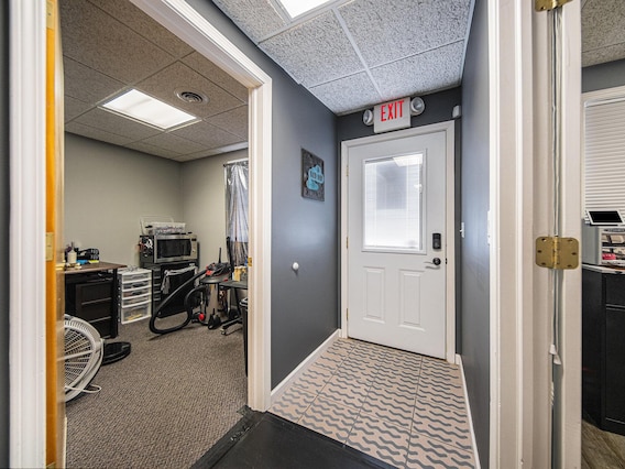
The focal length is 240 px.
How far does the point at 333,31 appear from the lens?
1.56 m

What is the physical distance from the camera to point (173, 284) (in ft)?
12.2

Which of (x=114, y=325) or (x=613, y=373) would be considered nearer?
(x=613, y=373)

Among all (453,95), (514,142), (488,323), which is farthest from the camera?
(453,95)

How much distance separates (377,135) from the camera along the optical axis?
2522 millimetres

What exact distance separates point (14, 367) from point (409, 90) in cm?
291

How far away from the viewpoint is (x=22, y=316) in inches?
28.4

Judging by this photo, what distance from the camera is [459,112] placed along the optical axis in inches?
82.1

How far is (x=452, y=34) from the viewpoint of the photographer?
1.57m

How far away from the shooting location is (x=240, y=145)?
3.71m

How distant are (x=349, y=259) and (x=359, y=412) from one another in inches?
57.0

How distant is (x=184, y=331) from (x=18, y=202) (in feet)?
9.06

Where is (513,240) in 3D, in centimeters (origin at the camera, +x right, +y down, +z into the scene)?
(68, 2, 80)

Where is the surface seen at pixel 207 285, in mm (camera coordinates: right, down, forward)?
(-1332, 651, 3064)

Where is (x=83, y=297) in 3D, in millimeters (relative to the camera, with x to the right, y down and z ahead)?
(-2531, 700, 2685)

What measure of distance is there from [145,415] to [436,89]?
3494 mm

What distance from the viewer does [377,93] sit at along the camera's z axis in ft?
7.43

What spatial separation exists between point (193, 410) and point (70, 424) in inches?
29.0

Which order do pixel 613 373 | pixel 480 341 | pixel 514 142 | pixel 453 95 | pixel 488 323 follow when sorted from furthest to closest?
pixel 453 95, pixel 613 373, pixel 480 341, pixel 488 323, pixel 514 142

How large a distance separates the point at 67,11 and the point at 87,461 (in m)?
2.54

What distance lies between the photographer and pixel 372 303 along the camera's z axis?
2606 millimetres

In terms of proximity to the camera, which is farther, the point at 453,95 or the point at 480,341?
the point at 453,95

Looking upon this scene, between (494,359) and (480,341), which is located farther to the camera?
(480,341)
